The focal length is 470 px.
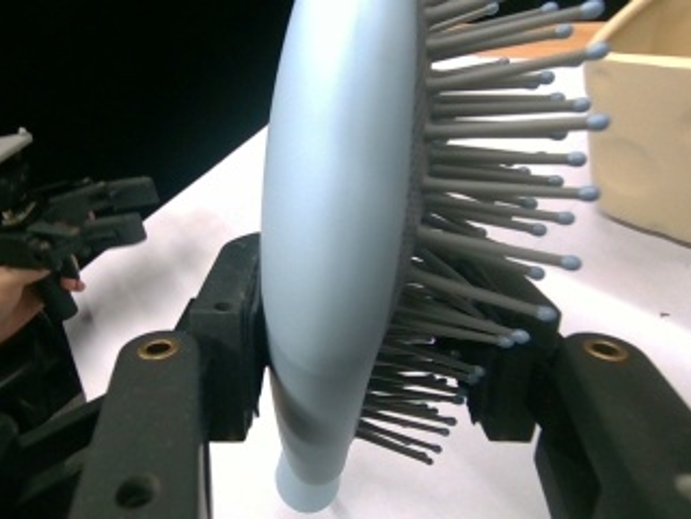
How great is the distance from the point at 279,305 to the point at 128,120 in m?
0.996

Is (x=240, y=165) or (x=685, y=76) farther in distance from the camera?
(x=240, y=165)

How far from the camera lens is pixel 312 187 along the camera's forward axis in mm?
60

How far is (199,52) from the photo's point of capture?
0.990 m

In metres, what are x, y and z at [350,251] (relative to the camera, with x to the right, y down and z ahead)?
(0.001, -0.001, 0.062)

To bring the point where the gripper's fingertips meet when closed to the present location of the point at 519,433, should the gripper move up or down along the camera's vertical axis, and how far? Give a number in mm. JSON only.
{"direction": "down", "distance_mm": 25}

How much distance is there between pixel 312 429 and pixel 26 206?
0.376 metres

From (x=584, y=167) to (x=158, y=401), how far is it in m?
0.340

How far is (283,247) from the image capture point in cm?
6.6

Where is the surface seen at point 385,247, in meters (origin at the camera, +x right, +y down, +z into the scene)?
(0.005, -0.002, 0.064)

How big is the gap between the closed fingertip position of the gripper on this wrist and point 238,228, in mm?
357

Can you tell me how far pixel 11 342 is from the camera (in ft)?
1.315

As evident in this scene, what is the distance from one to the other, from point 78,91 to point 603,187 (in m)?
0.888

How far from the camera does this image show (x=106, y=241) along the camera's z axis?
1.113 feet

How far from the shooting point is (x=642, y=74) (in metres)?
0.211

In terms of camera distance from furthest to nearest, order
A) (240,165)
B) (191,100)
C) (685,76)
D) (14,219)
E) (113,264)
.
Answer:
(191,100)
(240,165)
(113,264)
(14,219)
(685,76)

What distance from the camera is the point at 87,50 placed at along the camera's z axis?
82.0cm

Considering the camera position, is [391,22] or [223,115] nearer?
[391,22]

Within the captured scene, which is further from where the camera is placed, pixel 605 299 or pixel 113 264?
pixel 113 264

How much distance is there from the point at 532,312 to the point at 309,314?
1.40 inches

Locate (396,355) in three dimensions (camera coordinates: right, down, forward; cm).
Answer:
(1.0, 1.9, 9.5)

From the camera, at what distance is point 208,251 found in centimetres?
44.3

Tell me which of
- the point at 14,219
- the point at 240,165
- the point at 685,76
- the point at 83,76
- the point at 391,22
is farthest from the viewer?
the point at 83,76

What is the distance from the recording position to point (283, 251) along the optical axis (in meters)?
0.066

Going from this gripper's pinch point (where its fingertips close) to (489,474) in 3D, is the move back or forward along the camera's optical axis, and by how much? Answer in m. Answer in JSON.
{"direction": "forward", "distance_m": 0.109}

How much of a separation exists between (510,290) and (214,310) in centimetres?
5.1

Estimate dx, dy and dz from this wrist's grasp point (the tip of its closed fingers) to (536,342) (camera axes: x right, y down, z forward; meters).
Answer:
(0.030, 0.007, -0.033)
